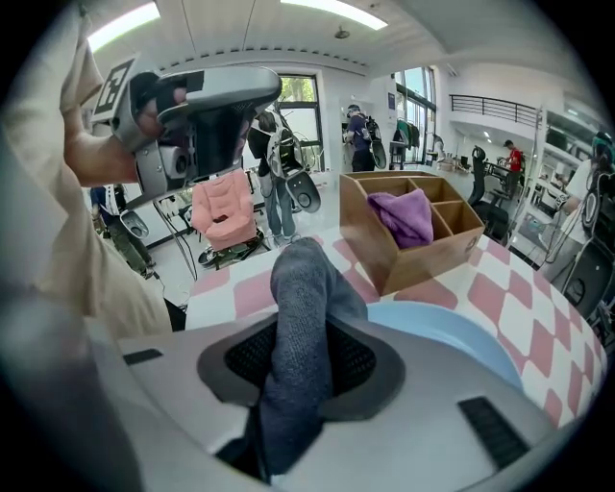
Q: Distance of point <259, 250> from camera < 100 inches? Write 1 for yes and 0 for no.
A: 1
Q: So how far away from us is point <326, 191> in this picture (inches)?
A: roughly 117.2 inches
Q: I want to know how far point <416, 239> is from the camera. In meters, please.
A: roughly 0.133 meters
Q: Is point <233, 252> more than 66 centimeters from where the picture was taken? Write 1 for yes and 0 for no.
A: 1
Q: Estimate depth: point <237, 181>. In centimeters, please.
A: roughly 151.5 centimeters
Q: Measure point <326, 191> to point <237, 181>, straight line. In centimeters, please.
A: roughly 194.4 centimeters
